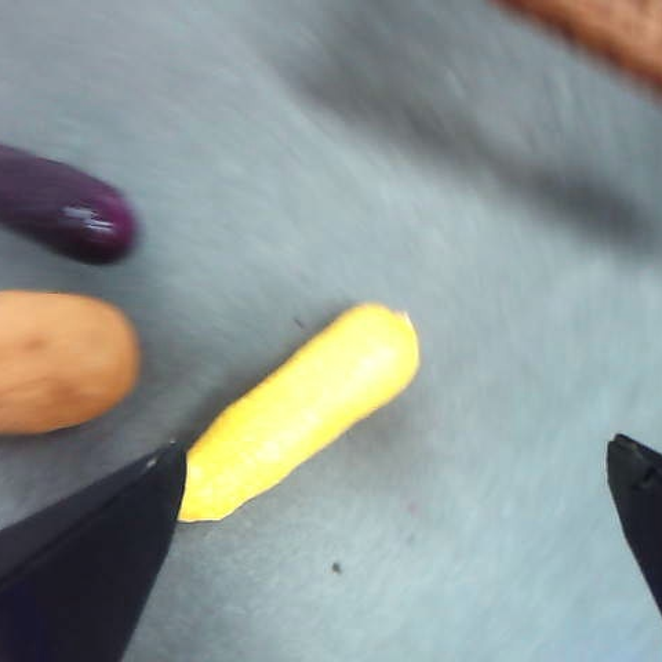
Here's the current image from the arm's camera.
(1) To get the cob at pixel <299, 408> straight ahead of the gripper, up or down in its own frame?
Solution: down
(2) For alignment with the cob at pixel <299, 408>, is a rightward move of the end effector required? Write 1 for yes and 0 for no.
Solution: 0
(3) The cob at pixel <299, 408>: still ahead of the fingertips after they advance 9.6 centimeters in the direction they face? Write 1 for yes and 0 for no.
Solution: 1
